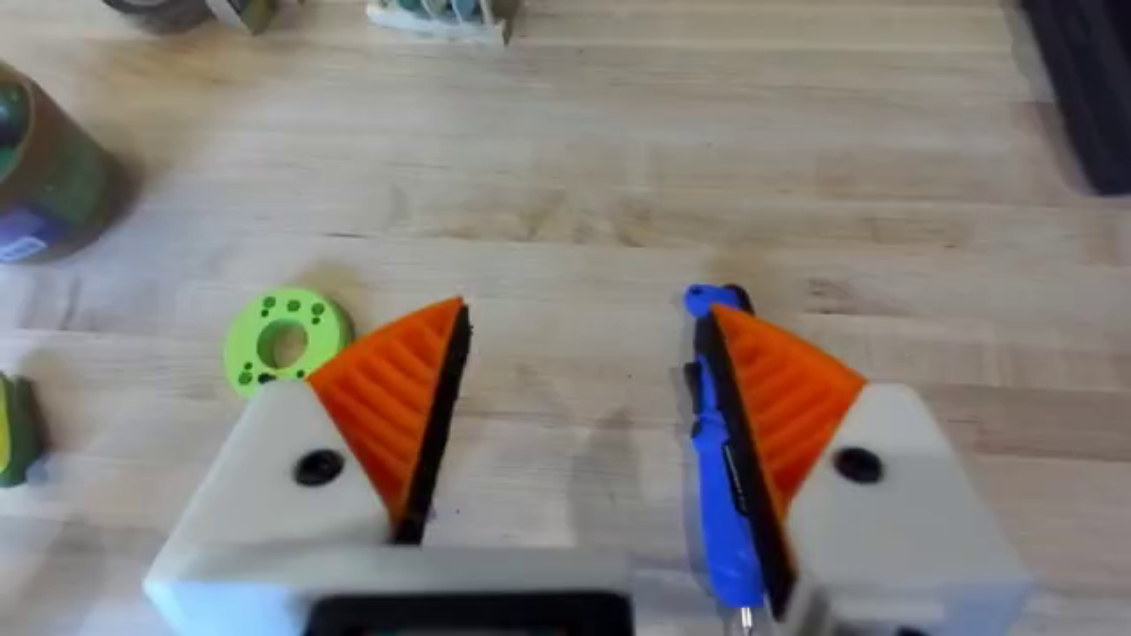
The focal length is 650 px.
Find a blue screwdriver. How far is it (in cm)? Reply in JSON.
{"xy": [716, 461], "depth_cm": 39.9}
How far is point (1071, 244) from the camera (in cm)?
46.6
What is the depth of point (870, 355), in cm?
45.2
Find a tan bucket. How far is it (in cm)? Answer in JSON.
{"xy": [36, 168], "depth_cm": 45.9}
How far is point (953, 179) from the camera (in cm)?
48.9
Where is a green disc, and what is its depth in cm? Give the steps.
Pixel: (285, 336)
Edge pixels: (227, 377), (332, 298)
Apparent size = sqrt((332 - 227)^2 + (377 - 298)^2) = 131 px
Physical size: about 9.2 cm
Distance = focal length * physical size / apparent size = 650 * 9.2 / 131 = 45.6 cm
